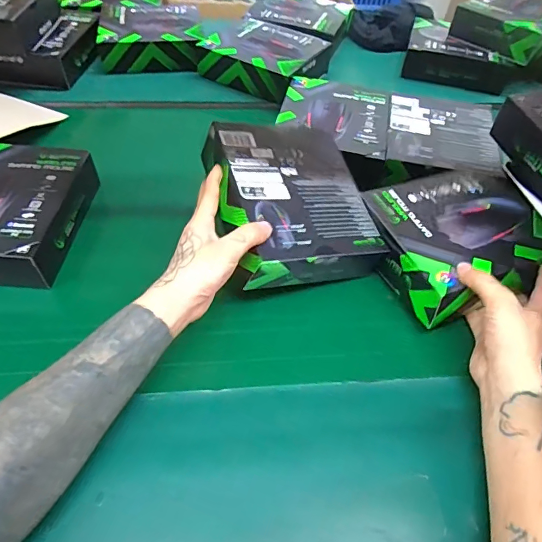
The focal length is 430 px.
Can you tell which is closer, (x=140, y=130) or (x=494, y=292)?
(x=494, y=292)

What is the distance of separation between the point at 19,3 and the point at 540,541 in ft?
2.94

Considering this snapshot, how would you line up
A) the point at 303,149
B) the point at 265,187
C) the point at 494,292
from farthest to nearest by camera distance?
the point at 303,149, the point at 265,187, the point at 494,292

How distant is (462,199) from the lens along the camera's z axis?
506 mm

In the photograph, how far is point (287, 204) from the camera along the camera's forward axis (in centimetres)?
44.8

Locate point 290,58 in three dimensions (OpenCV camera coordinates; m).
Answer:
(0.033, -0.348, 0.709)

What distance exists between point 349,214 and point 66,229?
0.33 meters

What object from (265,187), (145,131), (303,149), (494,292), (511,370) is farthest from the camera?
(145,131)

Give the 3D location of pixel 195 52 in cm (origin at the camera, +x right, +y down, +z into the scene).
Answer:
(-13.1, -38.2, 76.0)

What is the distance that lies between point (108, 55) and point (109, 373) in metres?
0.62

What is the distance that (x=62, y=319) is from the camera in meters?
0.57

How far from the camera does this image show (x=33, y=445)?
0.952ft

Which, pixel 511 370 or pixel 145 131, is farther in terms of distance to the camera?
pixel 145 131

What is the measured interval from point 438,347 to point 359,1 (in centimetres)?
148.6

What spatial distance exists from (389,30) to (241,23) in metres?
0.29

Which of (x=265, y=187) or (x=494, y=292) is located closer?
(x=494, y=292)

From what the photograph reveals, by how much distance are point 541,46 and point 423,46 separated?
0.19 m

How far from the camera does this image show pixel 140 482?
355 millimetres

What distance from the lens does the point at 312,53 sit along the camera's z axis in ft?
2.39

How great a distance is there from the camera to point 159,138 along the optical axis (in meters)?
0.66

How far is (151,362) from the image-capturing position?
0.37 meters

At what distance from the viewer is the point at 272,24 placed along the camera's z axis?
0.79 m

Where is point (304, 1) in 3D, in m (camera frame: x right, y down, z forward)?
(0.066, -0.534, 0.860)
